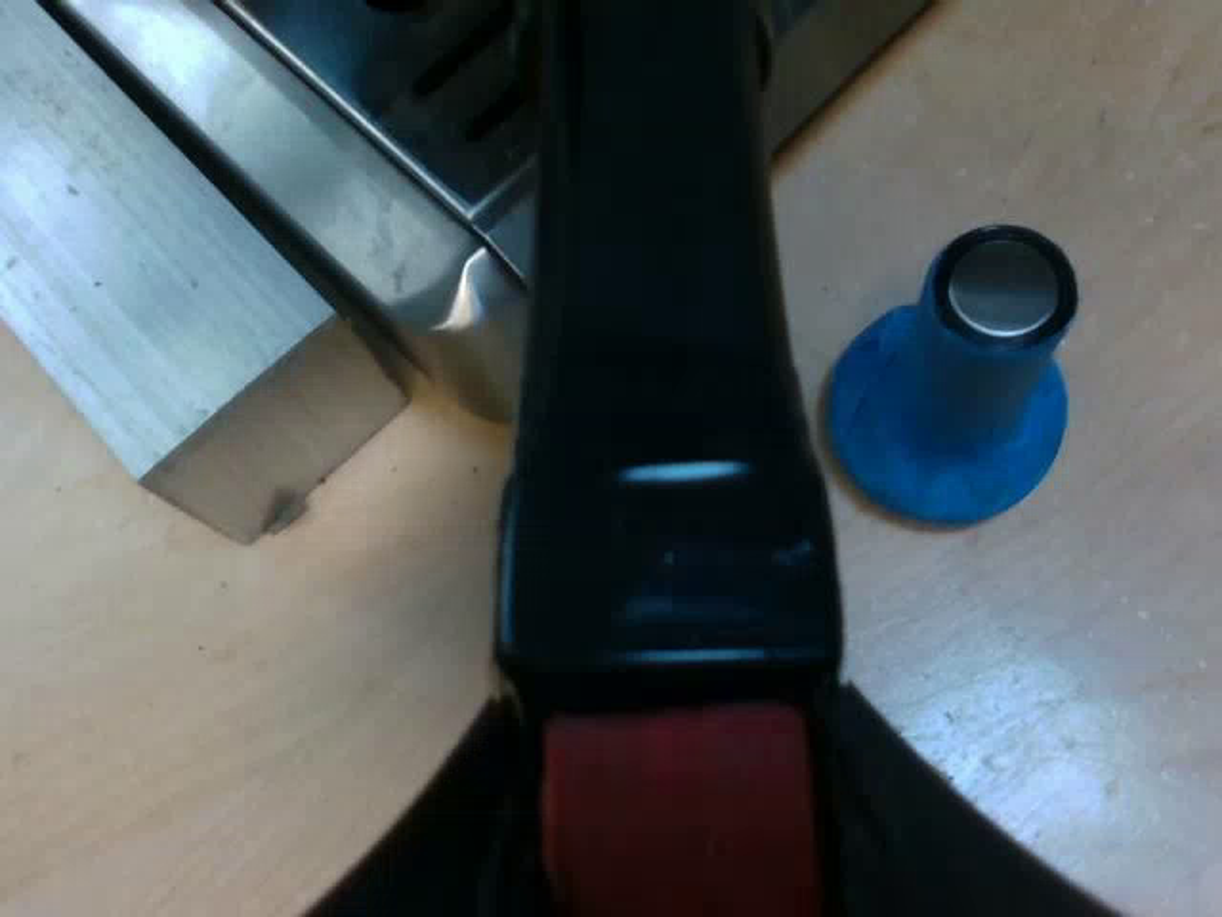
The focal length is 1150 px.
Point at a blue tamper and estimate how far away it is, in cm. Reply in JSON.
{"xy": [948, 390], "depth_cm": 21.4}
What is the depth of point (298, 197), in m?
0.24
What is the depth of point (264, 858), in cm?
25.2
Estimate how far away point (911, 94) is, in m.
0.29
